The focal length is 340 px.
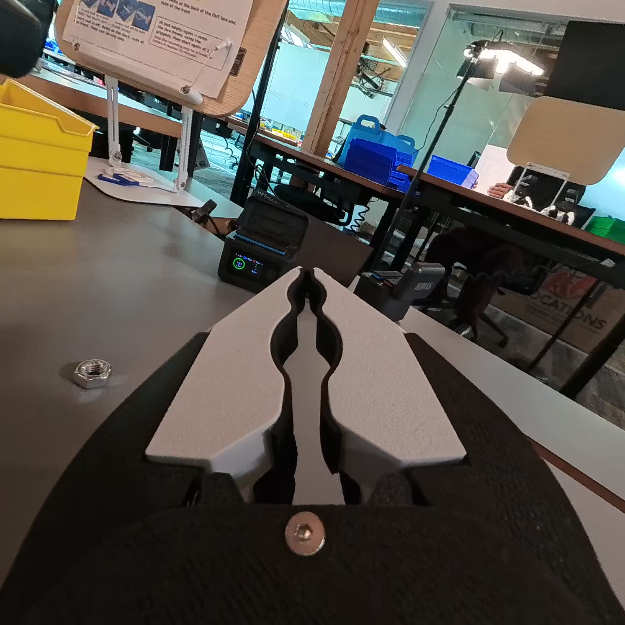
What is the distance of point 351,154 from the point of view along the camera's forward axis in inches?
69.39

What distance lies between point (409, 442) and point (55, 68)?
123.5cm

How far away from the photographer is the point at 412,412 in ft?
0.24

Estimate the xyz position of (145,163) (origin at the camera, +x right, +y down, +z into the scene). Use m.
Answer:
(-1.795, -1.615, 3.538)

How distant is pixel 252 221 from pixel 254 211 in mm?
12

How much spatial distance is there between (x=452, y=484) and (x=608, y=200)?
3819 mm

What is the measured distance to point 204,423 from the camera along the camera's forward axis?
7.2 centimetres

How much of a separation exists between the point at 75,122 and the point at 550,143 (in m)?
1.50

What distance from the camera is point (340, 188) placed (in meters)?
1.78

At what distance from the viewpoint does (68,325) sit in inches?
8.97

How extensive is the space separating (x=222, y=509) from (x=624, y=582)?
28.5 cm

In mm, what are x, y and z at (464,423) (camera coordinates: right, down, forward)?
(32, 23, 72)

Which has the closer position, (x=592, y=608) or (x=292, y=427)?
(x=592, y=608)

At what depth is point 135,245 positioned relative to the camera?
0.37m

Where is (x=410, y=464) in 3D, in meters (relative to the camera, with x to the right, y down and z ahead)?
(0.019, 0.028, 0.065)

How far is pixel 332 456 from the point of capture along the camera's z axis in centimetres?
7.9

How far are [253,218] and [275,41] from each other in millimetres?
1892

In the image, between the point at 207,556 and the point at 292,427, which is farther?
the point at 292,427

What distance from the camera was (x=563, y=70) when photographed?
1.12 m

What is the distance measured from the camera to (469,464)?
0.07m

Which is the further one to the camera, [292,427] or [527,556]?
[292,427]
